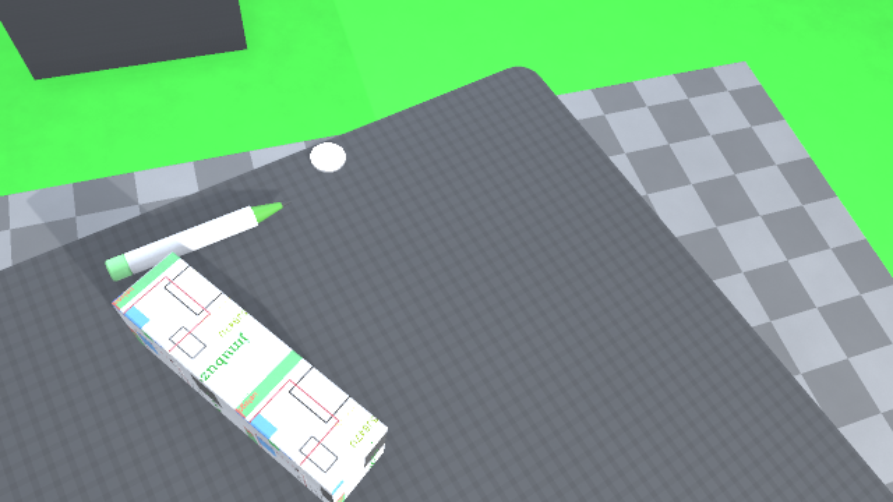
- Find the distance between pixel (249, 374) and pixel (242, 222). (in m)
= 0.121
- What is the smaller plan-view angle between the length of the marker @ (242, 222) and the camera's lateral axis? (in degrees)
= 30
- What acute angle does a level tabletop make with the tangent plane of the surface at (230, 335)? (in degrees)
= 0
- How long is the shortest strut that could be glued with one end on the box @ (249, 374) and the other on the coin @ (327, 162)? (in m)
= 0.116
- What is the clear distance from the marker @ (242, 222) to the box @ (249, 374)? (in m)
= 0.024
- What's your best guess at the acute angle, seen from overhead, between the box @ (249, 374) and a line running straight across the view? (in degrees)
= 37
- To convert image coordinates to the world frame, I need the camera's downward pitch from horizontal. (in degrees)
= 60
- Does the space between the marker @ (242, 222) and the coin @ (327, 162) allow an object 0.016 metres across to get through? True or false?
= True.
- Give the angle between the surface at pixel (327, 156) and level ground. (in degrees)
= 0
